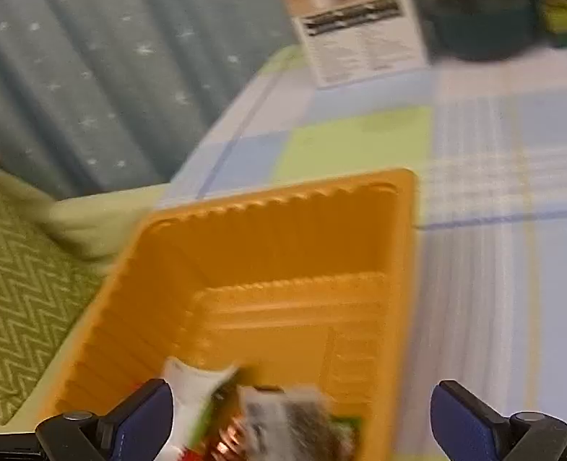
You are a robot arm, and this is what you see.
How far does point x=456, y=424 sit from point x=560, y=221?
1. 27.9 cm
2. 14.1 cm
1.
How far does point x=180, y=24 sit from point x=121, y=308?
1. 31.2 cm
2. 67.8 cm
2.
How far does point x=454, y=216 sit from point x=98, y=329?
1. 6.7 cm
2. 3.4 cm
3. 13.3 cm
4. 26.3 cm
4.
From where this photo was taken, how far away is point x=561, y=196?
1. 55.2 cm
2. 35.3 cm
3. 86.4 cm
2.
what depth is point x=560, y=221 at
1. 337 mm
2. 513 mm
1.
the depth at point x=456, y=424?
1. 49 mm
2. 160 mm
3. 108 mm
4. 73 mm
3.
